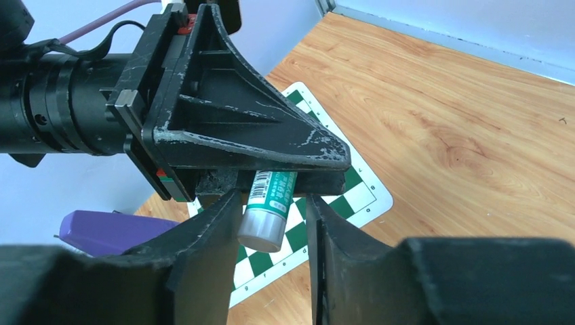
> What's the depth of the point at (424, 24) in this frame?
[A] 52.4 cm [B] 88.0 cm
A
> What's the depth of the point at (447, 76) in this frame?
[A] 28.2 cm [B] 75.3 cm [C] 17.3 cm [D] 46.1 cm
D
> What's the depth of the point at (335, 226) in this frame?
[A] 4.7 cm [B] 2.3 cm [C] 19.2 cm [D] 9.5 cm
D
